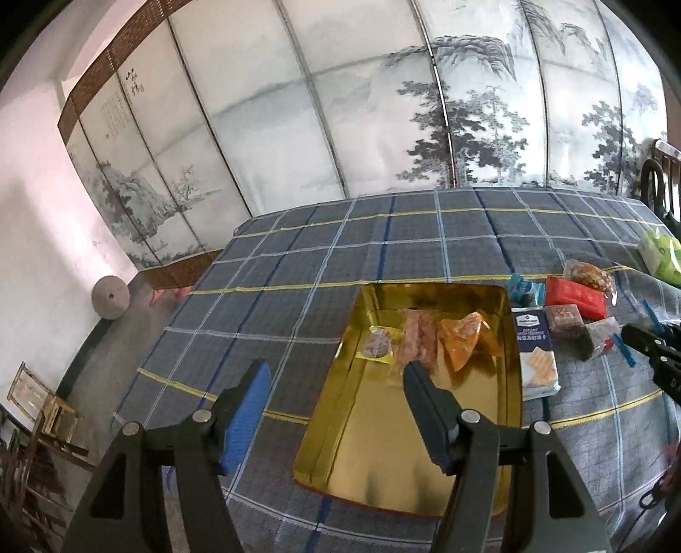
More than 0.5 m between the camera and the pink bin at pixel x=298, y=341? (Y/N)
can't see any pink bin
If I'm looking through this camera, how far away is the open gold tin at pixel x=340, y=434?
about 0.234 m
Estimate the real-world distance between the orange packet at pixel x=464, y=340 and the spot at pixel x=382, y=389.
about 0.098 m
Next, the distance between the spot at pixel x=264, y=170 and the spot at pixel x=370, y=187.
about 0.491 m
